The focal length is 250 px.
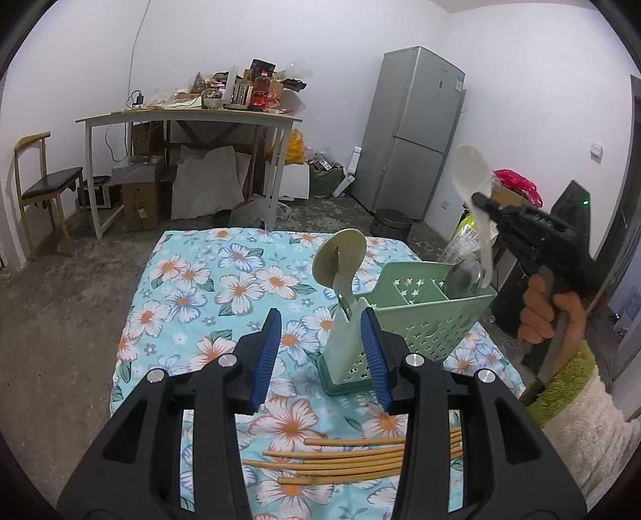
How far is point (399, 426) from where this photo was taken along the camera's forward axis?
0.213 meters

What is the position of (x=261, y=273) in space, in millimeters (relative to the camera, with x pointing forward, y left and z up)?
(372, 93, -28)

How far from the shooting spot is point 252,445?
0.170 m

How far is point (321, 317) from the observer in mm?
335

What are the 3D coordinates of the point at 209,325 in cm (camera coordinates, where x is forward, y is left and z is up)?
(26.8, 13.7, -8.7)

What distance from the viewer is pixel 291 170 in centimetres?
190.8

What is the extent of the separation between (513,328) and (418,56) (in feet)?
6.979

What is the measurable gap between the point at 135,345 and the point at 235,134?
1.952 metres

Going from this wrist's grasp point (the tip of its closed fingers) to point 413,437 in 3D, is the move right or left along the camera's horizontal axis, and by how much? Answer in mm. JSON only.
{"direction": "right", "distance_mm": 22}

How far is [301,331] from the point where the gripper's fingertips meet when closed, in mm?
187

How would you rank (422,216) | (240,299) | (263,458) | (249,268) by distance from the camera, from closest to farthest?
(263,458) < (240,299) < (249,268) < (422,216)

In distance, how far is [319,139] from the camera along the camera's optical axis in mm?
2244

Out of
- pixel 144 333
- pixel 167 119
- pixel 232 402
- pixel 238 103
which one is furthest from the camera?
pixel 238 103

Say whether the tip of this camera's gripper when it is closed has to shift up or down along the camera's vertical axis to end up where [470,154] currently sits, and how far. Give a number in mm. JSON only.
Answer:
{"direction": "up", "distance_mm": 154}

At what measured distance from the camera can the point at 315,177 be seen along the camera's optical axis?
2100 millimetres

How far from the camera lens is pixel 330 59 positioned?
5.937 feet

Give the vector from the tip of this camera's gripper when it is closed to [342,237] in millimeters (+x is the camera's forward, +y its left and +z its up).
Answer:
(74, -18, 49)

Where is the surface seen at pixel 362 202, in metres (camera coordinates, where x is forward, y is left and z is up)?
(2.337, -0.396, 0.509)

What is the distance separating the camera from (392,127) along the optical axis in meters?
1.848

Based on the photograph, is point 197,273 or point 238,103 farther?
point 238,103

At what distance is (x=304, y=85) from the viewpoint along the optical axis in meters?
1.818

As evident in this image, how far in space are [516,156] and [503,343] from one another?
1.391 metres

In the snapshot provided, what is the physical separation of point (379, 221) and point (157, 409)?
5.849 ft

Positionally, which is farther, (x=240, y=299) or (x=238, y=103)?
(x=238, y=103)

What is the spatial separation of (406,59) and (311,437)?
7.914ft

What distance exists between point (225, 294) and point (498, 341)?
144.7 centimetres

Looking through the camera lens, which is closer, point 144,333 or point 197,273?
point 144,333
